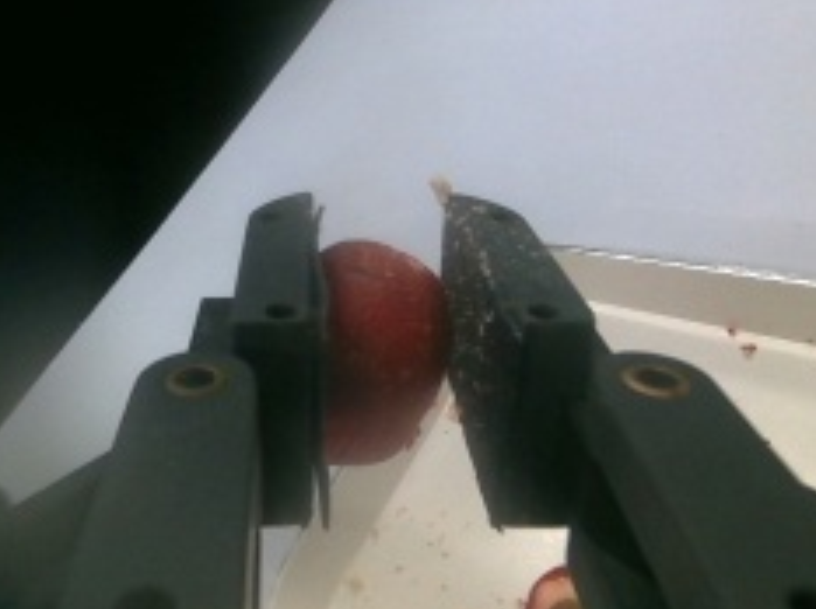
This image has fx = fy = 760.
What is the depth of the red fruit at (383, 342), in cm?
9.8
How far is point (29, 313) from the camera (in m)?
1.12
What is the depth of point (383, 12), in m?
0.51
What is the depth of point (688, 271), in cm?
19.9
